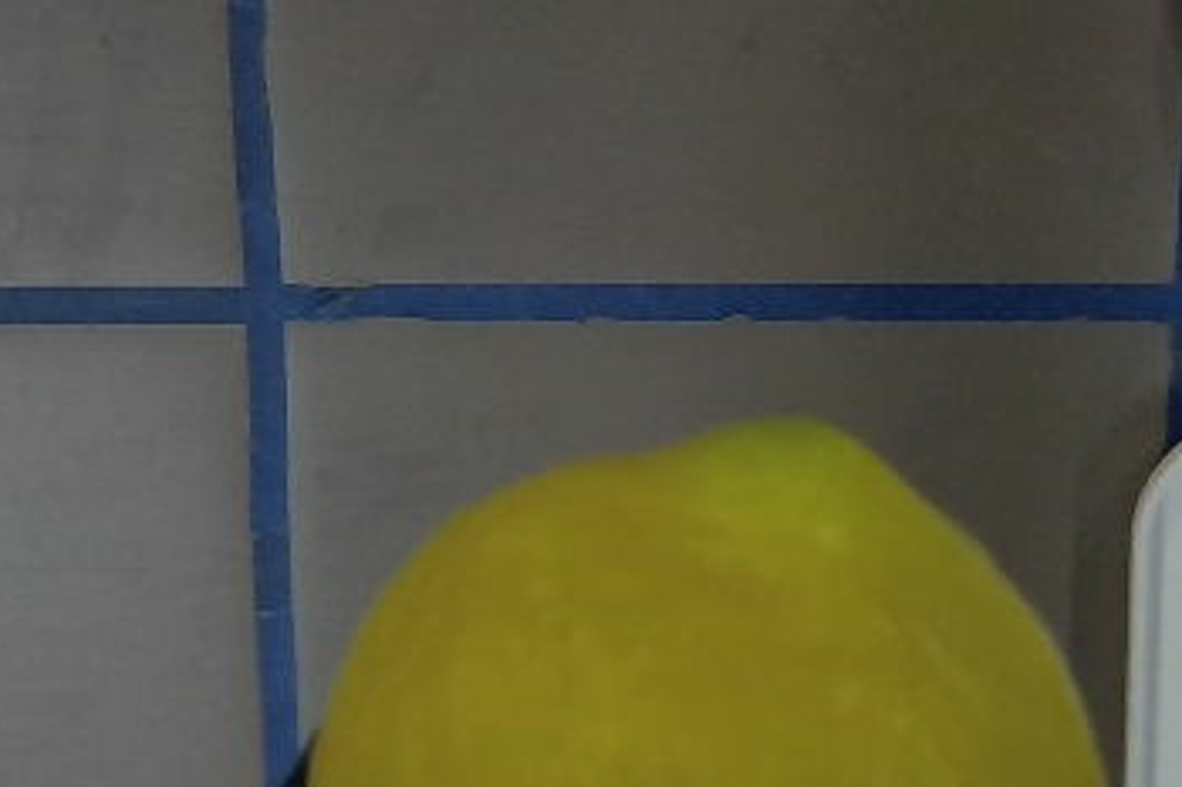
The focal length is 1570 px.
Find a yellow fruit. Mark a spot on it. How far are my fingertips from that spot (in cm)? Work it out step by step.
Where the fingertips would meet: at (669, 781), depth ≈ 16.0 cm
Yellow fruit: at (700, 738), depth ≈ 12.0 cm
Forward = object depth - fingertip depth = 12.0 - 16.0 = -4.0 cm
Right of the fingertips ≈ -0.1 cm
Down from the fingertips ≈ -1.8 cm
Total distance = √(forward² + right² + down²) = √((-4.0)² + (-0.1)² + (-1.8)²) = 4.4 cm
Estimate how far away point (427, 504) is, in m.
0.415
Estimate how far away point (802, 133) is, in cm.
39.5
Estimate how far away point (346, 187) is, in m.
0.401
